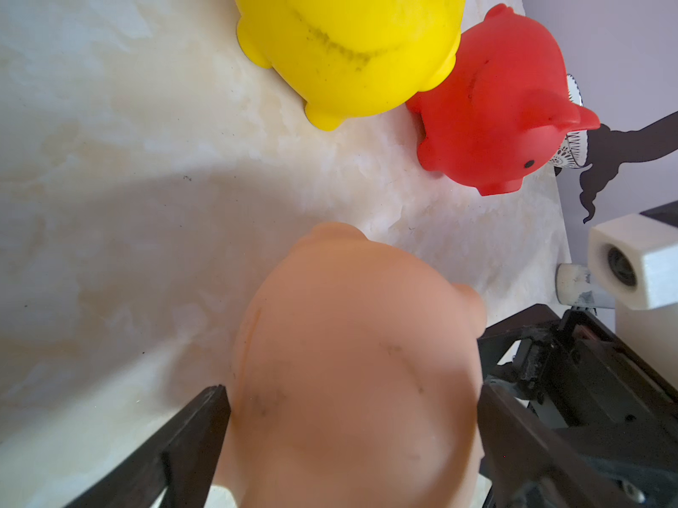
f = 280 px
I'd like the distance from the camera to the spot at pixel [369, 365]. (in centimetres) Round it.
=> 8
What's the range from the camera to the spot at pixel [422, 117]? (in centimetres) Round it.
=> 23
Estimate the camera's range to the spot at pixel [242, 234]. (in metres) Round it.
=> 0.15
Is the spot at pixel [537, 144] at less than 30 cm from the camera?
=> yes
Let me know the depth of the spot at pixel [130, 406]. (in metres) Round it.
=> 0.12
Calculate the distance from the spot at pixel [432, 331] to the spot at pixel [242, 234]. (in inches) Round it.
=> 4
